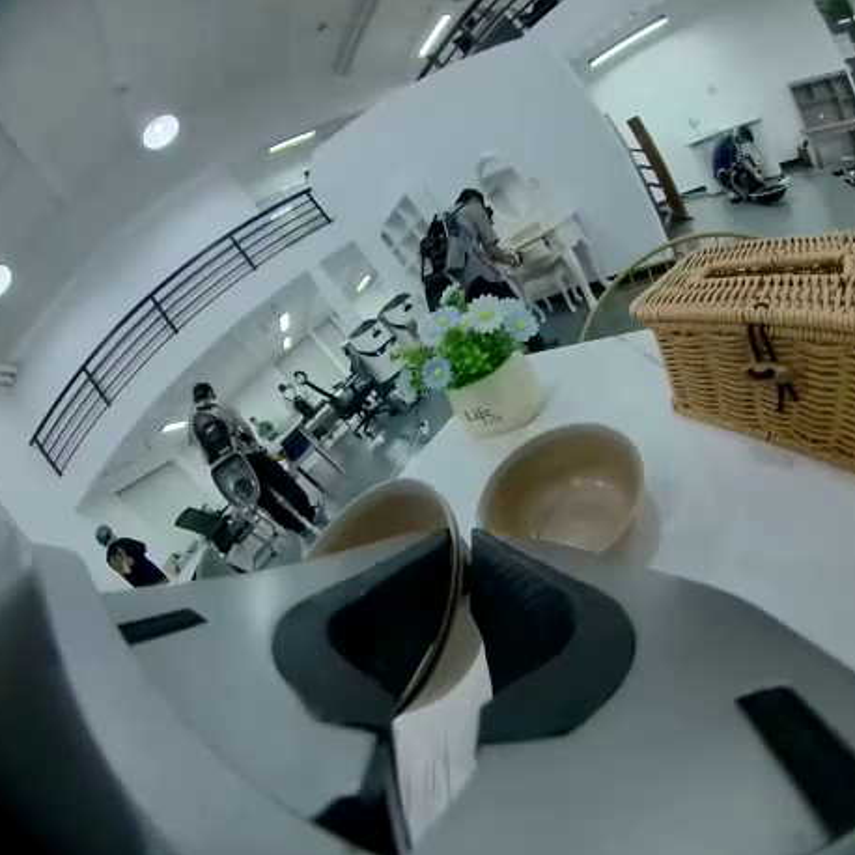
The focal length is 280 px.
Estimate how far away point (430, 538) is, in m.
0.098
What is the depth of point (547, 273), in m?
2.245
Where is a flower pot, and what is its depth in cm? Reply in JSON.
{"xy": [499, 402], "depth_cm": 33.4}
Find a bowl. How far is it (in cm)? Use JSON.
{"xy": [570, 490], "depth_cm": 21.1}
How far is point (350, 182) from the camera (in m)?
3.059
